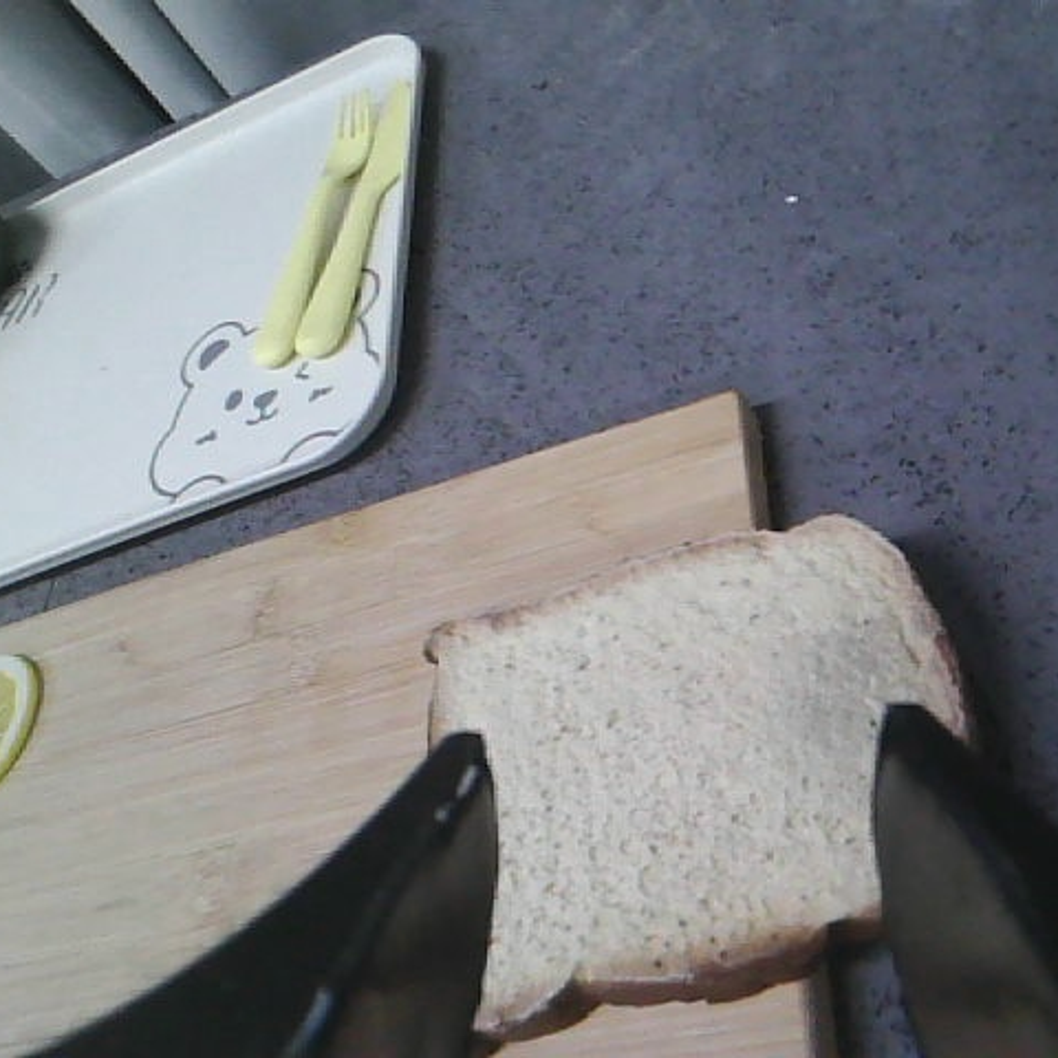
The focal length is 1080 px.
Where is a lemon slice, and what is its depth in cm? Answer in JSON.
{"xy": [9, 728], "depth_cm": 38.4}
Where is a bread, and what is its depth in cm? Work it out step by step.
Location: (675, 715)
Edges: (660, 555), (745, 992)
Span in the image = sqrt((745 - 660)**2 + (992 - 555)**2) = 445 px
Real span ~ 10.7 cm
Distance from the camera = focal length * real span / span in the image = 1080 * 10.7 / 445 = 26.0 cm
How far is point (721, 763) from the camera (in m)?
0.253
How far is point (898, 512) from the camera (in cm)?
30.6
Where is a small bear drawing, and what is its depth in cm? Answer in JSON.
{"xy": [245, 417], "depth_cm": 44.9}
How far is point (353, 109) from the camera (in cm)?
53.2
